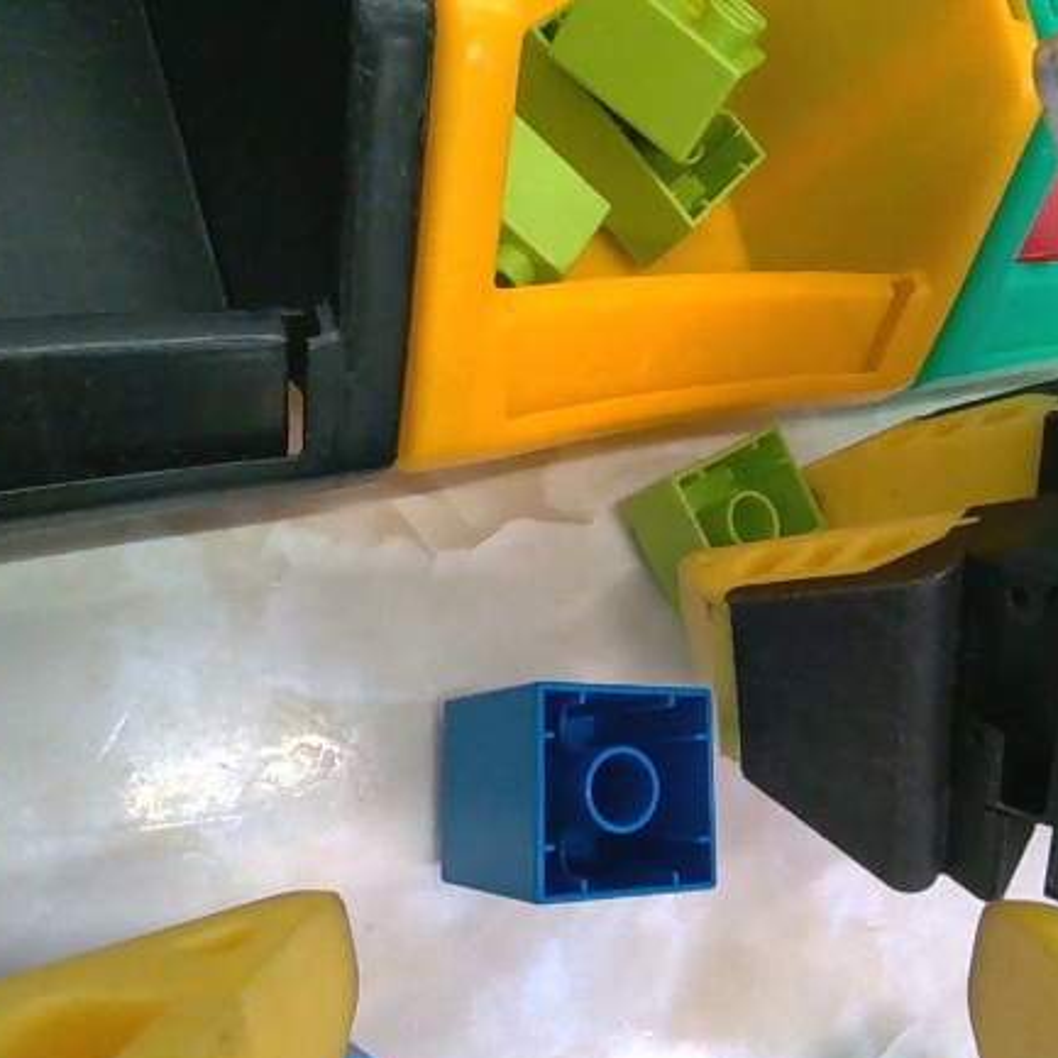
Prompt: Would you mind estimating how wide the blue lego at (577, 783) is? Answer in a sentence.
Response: The estimated width of the blue lego at (577, 783) is 32 mm.

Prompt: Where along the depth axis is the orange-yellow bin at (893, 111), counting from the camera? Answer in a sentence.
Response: Measured from the camera, the orange-yellow bin at (893, 111) is 192 mm away.

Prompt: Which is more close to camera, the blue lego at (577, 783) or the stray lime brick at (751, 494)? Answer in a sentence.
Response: Of the blue lego at (577, 783) and the stray lime brick at (751, 494), the one in front from the camera's view is the blue lego.

